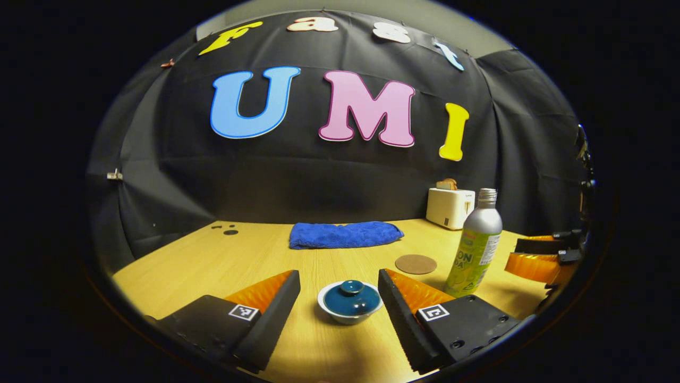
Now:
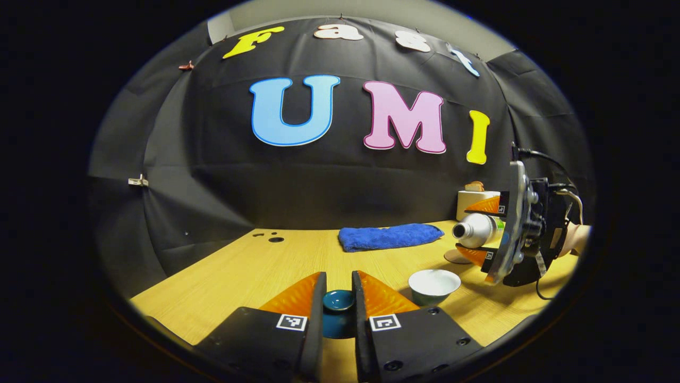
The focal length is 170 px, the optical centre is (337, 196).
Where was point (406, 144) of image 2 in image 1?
[366, 136]
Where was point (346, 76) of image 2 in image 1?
[308, 67]
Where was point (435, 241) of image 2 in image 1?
[393, 243]
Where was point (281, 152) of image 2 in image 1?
[236, 145]
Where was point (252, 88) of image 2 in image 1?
[215, 82]
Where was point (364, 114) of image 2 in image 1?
[322, 105]
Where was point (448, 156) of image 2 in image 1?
[417, 151]
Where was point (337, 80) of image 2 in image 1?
[297, 70]
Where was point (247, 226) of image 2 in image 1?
[209, 218]
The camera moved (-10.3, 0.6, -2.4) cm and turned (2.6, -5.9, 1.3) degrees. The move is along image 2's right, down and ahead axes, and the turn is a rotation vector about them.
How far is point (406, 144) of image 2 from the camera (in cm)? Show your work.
Match in image 1: (366, 136)
Lens distortion: too large to triangulate
Depth ≈ 59.0 cm
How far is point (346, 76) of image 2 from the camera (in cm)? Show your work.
Match in image 1: (308, 67)
Lens distortion: too large to triangulate
Depth ≈ 50.5 cm
